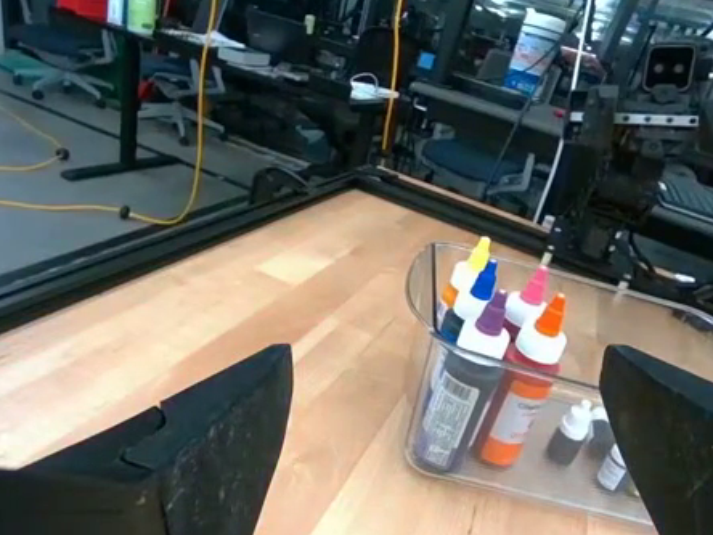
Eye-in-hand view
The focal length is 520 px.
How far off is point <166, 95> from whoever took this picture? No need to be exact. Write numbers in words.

three hundred eighty-four centimetres

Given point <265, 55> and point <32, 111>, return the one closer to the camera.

point <265, 55>

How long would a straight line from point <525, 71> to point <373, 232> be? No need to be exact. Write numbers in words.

ninety-nine centimetres

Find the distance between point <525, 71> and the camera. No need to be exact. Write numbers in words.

one hundred forty-one centimetres

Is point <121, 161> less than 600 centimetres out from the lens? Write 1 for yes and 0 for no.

1

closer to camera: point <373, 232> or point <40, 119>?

point <373, 232>

